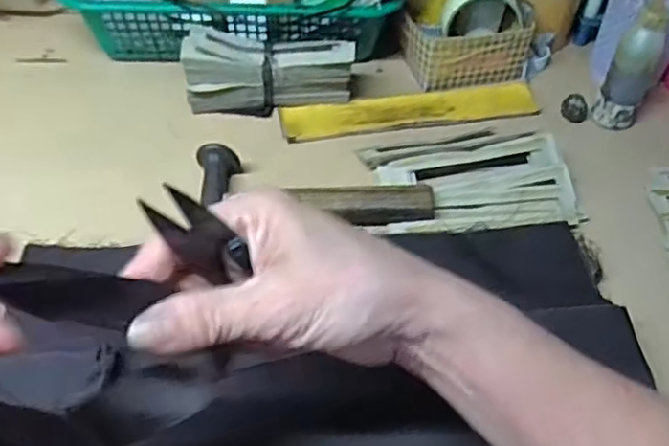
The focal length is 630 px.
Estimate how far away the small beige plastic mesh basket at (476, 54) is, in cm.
69.1
